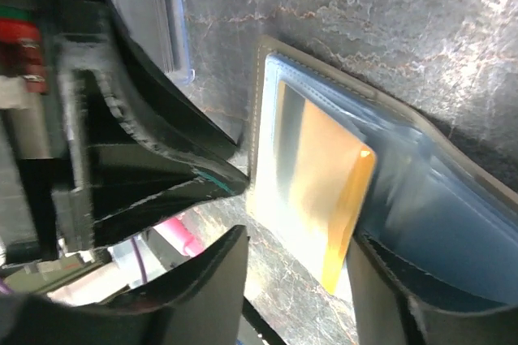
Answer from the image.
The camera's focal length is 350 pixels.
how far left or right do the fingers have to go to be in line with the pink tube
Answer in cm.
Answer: left by 12.7
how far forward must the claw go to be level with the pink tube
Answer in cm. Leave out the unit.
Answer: 11.0
